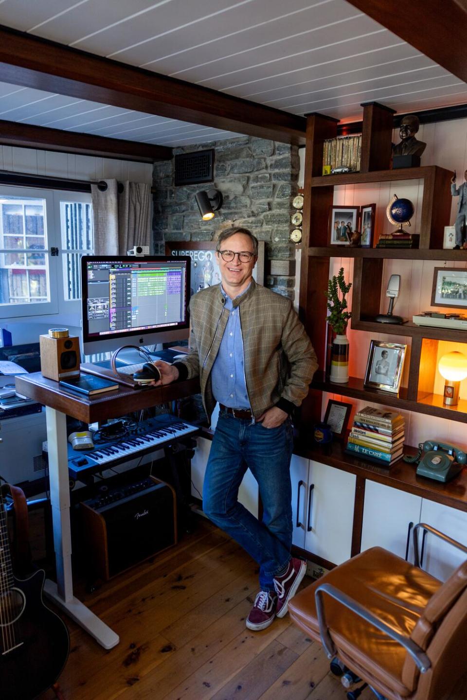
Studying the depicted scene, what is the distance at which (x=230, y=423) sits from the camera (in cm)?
252

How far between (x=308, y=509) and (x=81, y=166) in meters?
2.58

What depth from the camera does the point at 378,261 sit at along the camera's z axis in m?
2.74

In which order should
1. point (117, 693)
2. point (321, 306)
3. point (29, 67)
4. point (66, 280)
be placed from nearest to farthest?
point (29, 67)
point (117, 693)
point (321, 306)
point (66, 280)

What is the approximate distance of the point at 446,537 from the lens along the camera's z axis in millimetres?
1935

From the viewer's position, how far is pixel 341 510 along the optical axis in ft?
8.74

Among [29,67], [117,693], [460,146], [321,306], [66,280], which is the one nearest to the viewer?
[29,67]

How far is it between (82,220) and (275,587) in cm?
259

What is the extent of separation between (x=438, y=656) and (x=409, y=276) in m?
1.76

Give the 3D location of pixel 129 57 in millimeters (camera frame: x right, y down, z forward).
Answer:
(-369, -1037, 1929)

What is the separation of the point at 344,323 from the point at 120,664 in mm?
1839

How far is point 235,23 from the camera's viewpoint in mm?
1637

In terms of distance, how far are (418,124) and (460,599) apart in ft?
6.38

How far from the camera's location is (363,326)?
2664mm

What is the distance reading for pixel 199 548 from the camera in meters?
3.03

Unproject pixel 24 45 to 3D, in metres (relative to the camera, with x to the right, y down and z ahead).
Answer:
(-0.66, -0.96, 1.72)

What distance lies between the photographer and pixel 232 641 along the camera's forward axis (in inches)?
93.0

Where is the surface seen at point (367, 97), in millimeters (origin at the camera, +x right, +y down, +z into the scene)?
(595, -1122, 2422)

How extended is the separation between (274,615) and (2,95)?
8.89 ft

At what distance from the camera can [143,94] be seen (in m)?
2.08

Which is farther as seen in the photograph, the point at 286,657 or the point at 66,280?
the point at 66,280

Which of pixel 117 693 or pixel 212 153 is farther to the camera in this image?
pixel 212 153

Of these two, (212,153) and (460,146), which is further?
(212,153)
